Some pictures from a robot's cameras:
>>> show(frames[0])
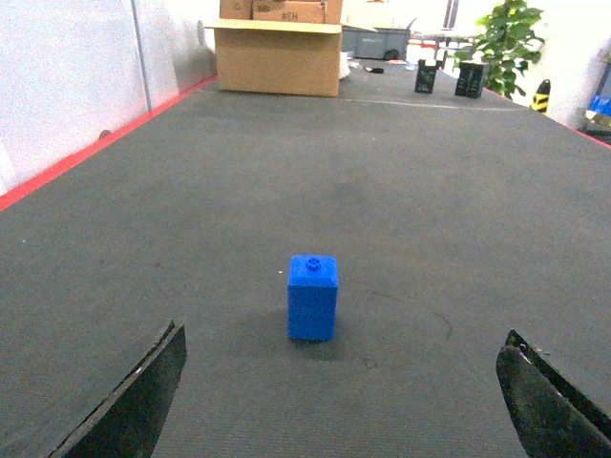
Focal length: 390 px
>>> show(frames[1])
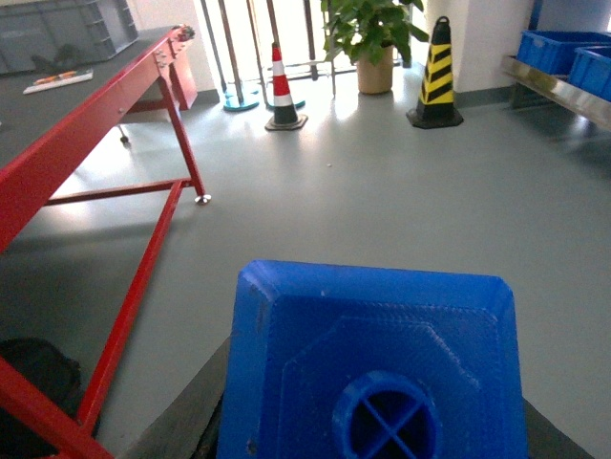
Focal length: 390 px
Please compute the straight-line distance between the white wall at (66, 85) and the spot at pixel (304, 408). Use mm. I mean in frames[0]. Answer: 826
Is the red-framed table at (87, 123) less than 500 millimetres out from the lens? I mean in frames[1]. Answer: no
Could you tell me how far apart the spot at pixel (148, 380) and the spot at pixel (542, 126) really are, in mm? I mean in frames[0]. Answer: 1414
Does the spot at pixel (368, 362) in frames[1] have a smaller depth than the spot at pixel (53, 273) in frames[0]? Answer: yes
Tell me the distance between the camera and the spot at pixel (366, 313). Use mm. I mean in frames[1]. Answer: 62
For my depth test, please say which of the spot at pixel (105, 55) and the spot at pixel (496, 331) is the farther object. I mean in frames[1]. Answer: spot at pixel (105, 55)
